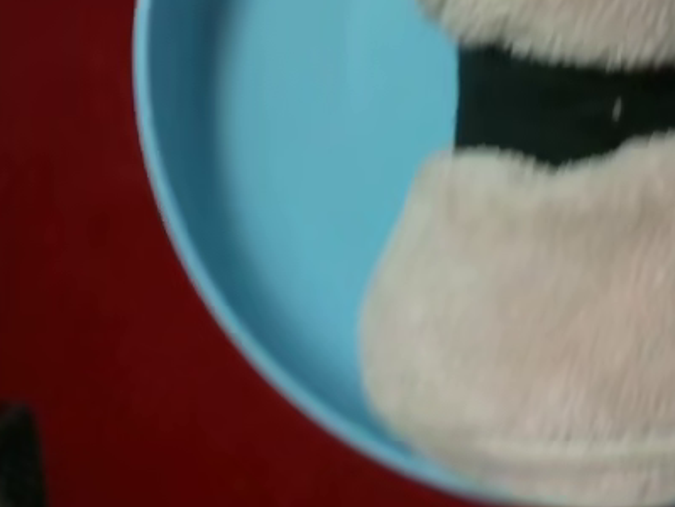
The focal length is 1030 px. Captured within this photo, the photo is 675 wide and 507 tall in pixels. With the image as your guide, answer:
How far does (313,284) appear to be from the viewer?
0.272 meters

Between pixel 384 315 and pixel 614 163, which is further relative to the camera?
pixel 384 315

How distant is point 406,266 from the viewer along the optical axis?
20.5 centimetres

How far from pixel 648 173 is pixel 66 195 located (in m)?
0.174

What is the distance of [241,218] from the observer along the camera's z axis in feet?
0.881

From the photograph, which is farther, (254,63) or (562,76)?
(254,63)

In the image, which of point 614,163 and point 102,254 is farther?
point 102,254

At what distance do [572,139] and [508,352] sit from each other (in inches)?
1.61

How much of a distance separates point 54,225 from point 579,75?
16.9cm

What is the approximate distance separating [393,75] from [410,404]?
0.096m

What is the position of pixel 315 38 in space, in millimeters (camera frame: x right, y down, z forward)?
(-6, -56, 264)

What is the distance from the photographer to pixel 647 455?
0.190 m

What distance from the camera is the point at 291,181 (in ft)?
0.886

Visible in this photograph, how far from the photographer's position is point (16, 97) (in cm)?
29.3

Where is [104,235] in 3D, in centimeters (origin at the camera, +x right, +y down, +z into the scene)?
(-6.5, -0.5, 29.6)

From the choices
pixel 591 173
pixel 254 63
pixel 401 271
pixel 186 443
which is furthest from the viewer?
pixel 186 443

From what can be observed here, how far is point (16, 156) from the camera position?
297mm

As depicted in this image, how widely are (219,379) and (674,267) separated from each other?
151mm

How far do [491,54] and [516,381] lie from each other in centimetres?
6.1

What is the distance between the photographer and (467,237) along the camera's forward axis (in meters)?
0.191

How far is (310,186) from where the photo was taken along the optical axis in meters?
0.270

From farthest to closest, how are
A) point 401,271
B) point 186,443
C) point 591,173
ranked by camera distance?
point 186,443, point 401,271, point 591,173

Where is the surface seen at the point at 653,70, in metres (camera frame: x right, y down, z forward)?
(0.057, -0.033, 0.181)
